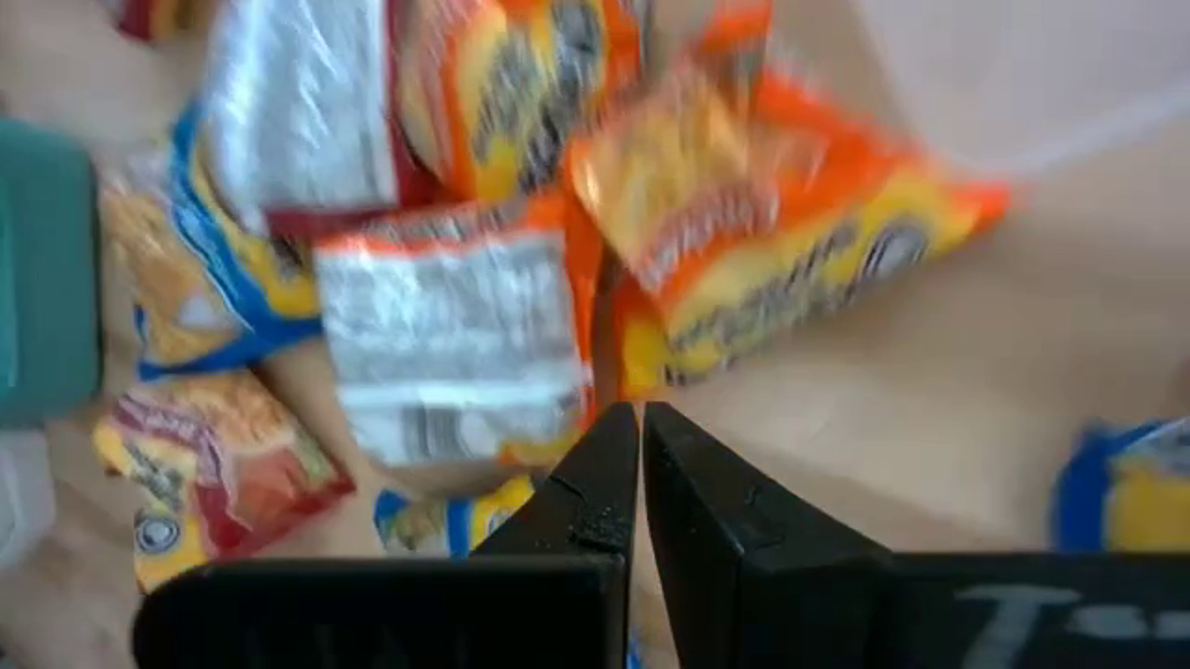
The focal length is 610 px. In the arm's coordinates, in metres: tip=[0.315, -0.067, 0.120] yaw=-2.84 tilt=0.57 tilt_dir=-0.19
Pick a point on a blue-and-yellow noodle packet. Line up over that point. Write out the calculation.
Blue-and-yellow noodle packet: pixel (225, 290)
Going straight down, the gripper lands at: (794, 354)
Gap right in the picture ≈ -0.264 m
Gap up in the picture ≈ 0.019 m
Picture right, in the arm's axes = (cos(yaw), sin(yaw)) = (cos(-2.84), sin(-2.84)) = (-0.955, -0.297)
Picture up, in the arm's axes = (-sin(yaw), cos(yaw)) = (0.297, -0.955)
Move = gap right × picture right + gap up × picture up = -0.264 × (-0.955, -0.297) + 0.019 × (0.297, -0.955) = (0.258, 0.060) m
Goal = tip + move = (0.315, -0.067) + (0.258, 0.060) = (0.573, -0.007) m
Distance to move = √(0.258² + 0.060²) = 0.265 m
Lined up already (within 0.02 m)? 0.265 ≥ 0.02, so no
